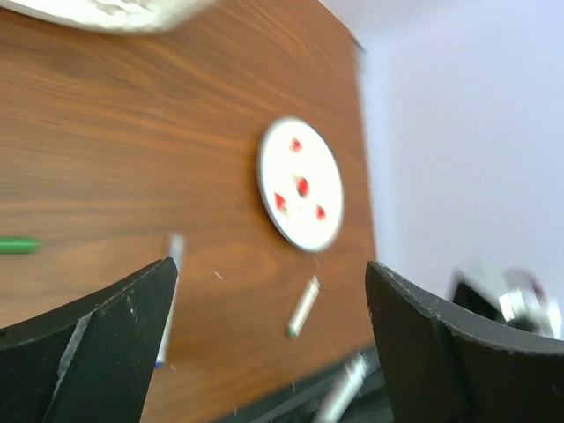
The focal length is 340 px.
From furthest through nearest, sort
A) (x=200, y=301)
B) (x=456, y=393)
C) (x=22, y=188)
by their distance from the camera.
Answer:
1. (x=200, y=301)
2. (x=22, y=188)
3. (x=456, y=393)

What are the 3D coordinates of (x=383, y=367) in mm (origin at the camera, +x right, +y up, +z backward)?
(34, -54, -122)

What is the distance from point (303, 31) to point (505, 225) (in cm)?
53.6

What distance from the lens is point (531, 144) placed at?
2.087ft

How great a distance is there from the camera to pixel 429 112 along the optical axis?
765 mm

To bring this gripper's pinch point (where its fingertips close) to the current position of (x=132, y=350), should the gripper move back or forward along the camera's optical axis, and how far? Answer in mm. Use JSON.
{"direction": "back", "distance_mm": 41}

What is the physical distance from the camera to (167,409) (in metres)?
0.34

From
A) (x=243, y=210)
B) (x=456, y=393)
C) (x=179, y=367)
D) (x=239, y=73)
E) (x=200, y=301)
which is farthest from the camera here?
(x=239, y=73)

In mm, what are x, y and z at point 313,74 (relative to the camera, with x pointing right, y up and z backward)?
(49, 268, -656)

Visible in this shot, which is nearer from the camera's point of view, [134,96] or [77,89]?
[77,89]

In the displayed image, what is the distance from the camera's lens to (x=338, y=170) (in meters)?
0.68

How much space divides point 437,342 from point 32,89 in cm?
35.8

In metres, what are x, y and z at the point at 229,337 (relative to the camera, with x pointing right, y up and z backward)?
(-0.070, -0.148, -0.415)

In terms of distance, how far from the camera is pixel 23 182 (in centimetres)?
27.7

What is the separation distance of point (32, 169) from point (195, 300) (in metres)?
0.20

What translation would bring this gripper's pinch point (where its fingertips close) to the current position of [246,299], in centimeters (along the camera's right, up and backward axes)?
(-4.5, -8.5, -29.7)

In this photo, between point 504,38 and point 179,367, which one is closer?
point 179,367

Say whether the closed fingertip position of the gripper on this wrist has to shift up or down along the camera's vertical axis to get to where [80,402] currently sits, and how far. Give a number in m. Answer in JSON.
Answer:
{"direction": "down", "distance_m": 0.020}

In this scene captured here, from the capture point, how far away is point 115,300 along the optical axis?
0.322 ft

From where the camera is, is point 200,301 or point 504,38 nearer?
point 200,301

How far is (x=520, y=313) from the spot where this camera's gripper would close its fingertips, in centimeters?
19.0

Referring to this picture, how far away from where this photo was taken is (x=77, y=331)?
0.08 metres

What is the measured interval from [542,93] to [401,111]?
0.27 metres

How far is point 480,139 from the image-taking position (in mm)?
693

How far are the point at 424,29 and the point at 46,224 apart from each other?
0.84m

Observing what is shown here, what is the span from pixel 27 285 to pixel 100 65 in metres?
0.22

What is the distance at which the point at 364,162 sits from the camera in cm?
77.0
